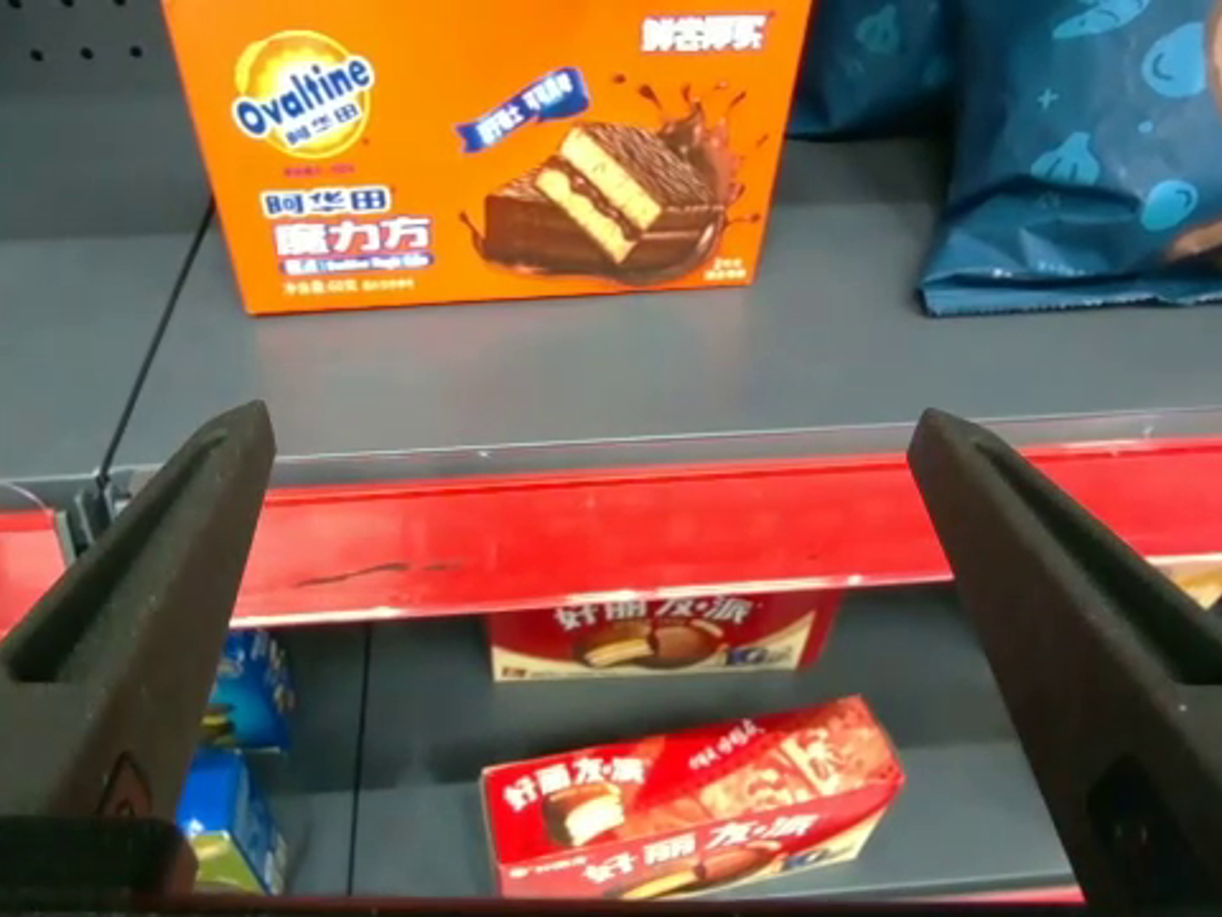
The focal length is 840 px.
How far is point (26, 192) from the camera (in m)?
0.36
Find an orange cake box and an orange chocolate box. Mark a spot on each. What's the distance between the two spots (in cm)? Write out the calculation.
Orange cake box: at (472, 151), depth: about 26.2 cm
Orange chocolate box: at (686, 813), depth: about 46.4 cm
Difference across the image: about 31.0 cm
Depth difference = 46.4 - 26.2 = 20.2 cm
Straight-line distance = sqrt(difference across the image^2 + depth difference^2) = sqrt(31.0^2 + 20.2^2) = 37.0 cm
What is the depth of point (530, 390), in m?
0.26
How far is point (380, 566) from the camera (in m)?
0.24
